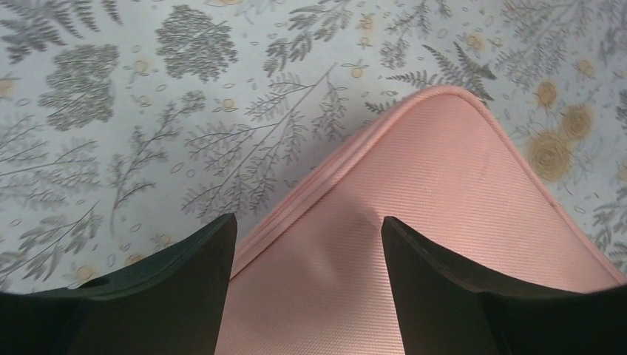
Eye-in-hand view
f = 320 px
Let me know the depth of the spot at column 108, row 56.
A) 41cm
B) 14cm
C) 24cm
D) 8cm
C) 24cm
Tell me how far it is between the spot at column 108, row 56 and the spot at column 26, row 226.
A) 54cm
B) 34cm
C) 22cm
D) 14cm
D) 14cm
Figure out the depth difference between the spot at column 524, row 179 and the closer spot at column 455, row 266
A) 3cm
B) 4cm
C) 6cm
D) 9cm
D) 9cm
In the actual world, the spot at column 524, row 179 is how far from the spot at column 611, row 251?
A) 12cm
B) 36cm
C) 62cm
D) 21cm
D) 21cm
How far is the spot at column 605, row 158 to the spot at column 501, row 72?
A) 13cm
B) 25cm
A) 13cm
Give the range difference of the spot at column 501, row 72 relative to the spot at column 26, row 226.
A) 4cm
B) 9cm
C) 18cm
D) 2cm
A) 4cm
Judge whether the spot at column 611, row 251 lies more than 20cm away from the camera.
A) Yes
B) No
A) Yes
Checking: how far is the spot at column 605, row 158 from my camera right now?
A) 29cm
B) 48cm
A) 29cm
